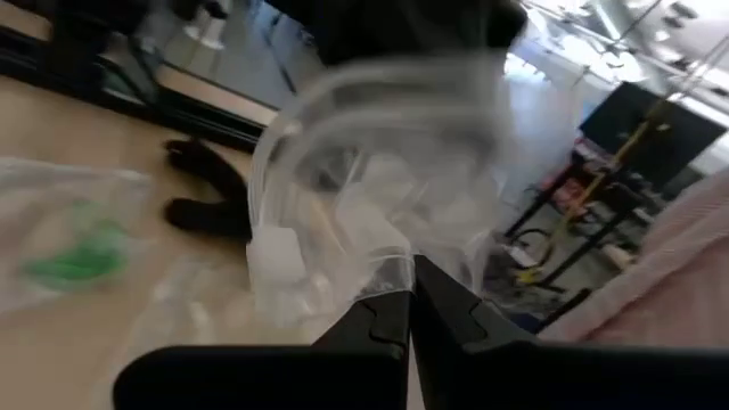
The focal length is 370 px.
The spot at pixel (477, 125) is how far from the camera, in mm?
It's 132 millimeters away.
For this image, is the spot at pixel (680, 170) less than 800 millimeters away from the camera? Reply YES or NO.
NO.
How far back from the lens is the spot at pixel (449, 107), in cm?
I'd estimate 13.1 centimeters.
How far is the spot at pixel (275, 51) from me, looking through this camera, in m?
The depth is 3.792 meters.
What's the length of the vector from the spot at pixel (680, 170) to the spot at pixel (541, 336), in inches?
Roughly 70.8 inches in a straight line.
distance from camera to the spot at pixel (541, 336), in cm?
Roughly 87.4 centimeters from the viewpoint.
